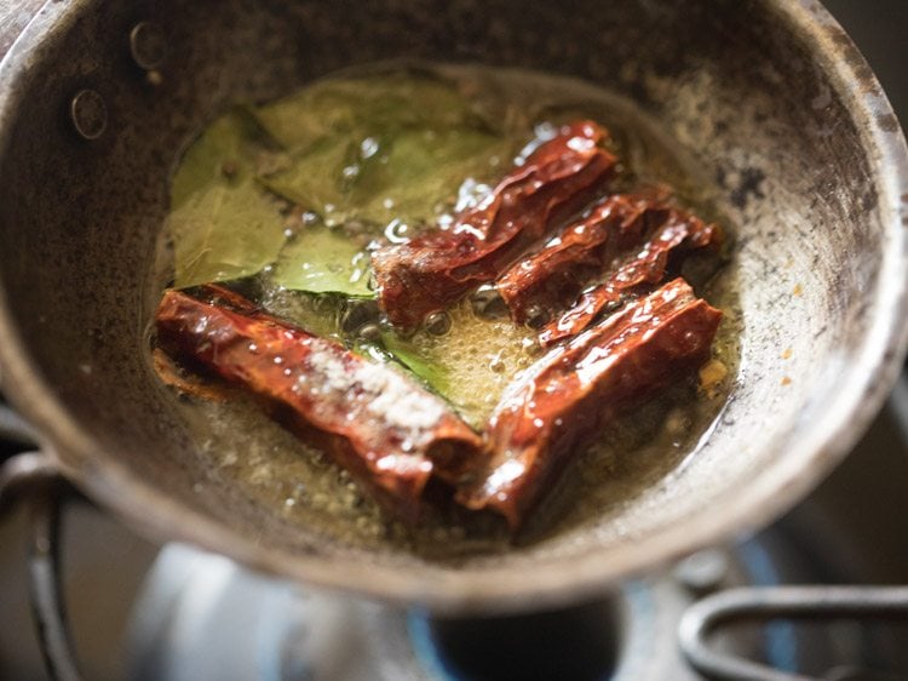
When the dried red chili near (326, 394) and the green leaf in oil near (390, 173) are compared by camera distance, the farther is the green leaf in oil.
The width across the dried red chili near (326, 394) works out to 1.2 cm.
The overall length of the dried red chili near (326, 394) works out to 4.5 cm.
